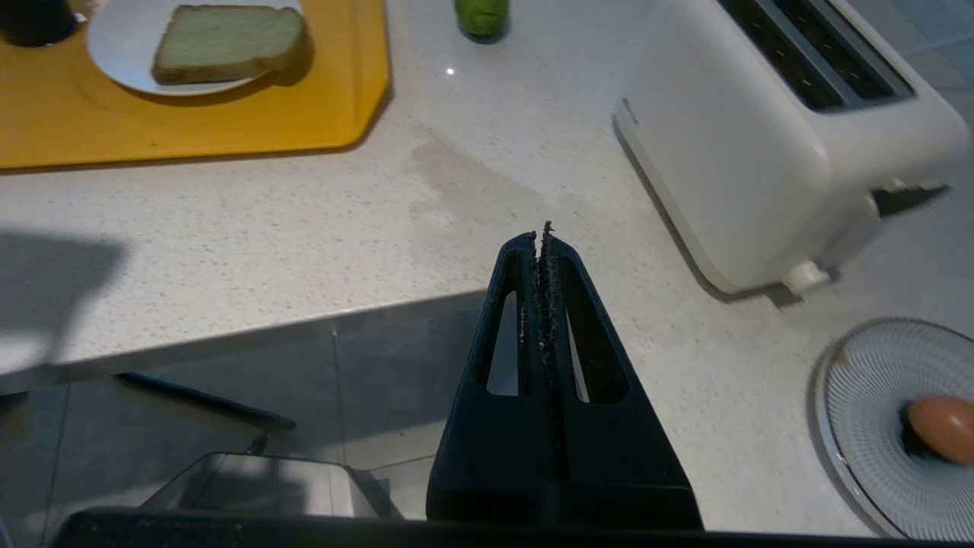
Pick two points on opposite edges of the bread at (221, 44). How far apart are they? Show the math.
Real size ≈ 13.6 cm
Edges: (160, 44), (302, 44)
Size in the image = 302 - 160 = 142 px
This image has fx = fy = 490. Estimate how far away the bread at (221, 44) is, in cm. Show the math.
Distance = focal length × real size / size in the image = 490 × 13.6 / 142 = 46.9 cm
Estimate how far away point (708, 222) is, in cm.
38.3
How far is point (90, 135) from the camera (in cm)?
44.2
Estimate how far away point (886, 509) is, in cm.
34.3
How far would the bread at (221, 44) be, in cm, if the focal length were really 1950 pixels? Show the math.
Distance = focal length × real size / size in the image = 1950 × 13.6 / 142 = 186.8 cm
